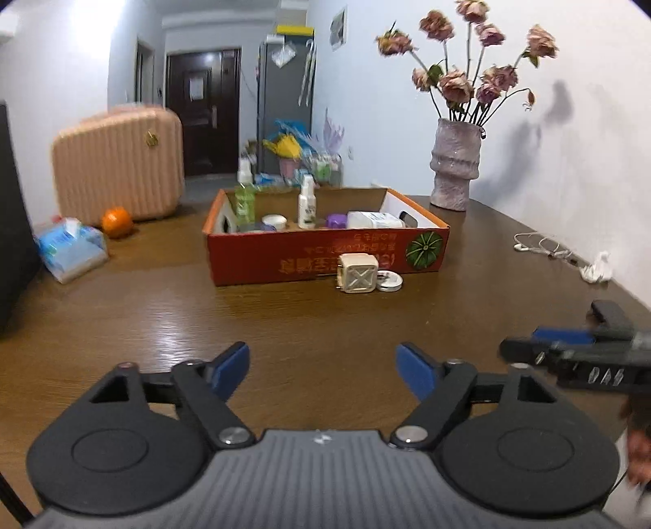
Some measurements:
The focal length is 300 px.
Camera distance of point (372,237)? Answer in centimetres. I'd say 37.1 centimetres.
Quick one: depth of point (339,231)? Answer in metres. About 0.357 metres from the camera.
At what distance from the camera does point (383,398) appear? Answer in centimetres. Its depth is about 22.9 centimetres.
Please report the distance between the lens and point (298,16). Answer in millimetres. About 2656 millimetres from the camera.
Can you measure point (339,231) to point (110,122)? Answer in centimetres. Around 50.6 centimetres, point to point.
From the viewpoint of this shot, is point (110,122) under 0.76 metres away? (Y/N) Y
